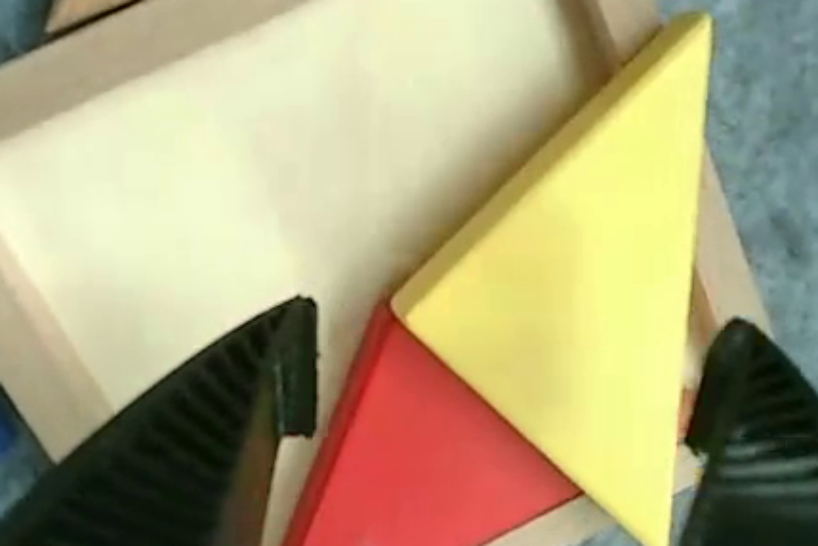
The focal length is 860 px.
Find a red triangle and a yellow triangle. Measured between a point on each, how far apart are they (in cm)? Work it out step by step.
Red triangle: pixel (424, 476), depth ~ 15.0 cm
Yellow triangle: pixel (552, 304), depth ~ 14.3 cm
Gap in the image plane ~ 3.7 cm
Depth gap = 15.0 - 14.3 = 0.7 cm
Straight-line distance = sqrt(gap in the image plane**2 + depth gap**2) = sqrt(3.7**2 + 0.7**2) = 3.8 cm
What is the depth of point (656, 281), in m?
0.146
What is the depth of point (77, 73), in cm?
12.6
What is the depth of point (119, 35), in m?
0.126
